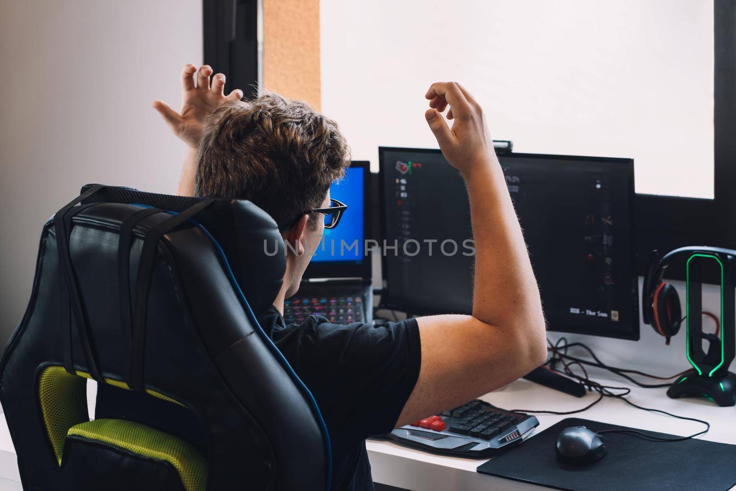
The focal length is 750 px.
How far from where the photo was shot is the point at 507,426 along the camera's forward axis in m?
1.30

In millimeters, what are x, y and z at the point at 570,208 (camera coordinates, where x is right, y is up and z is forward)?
(420, 77, 1562)

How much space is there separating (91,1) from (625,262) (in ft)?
5.96

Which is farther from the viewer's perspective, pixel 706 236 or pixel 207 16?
pixel 207 16

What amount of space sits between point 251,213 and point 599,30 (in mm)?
1358

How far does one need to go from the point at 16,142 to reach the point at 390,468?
1903 mm

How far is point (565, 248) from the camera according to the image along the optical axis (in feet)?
5.18

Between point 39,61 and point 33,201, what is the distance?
463 millimetres

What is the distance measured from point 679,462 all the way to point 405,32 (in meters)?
1.41

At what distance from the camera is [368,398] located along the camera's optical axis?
0.88 meters

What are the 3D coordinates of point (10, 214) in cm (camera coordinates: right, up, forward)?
(-122, 11, 258)

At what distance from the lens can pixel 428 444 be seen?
1.24 meters

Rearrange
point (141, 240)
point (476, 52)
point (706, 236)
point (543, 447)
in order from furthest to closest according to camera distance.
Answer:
point (476, 52) → point (706, 236) → point (543, 447) → point (141, 240)

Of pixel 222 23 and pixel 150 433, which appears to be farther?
pixel 222 23

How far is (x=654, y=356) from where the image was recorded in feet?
5.59

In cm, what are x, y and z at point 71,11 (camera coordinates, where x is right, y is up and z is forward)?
(-94, 74, 238)

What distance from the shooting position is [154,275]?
67cm

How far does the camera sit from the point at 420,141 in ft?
7.04

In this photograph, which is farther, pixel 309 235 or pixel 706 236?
pixel 706 236

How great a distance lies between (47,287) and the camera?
0.75 metres

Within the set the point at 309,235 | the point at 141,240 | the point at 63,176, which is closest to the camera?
the point at 141,240

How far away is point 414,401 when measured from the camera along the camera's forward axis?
0.89 metres

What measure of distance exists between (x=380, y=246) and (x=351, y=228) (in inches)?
4.3
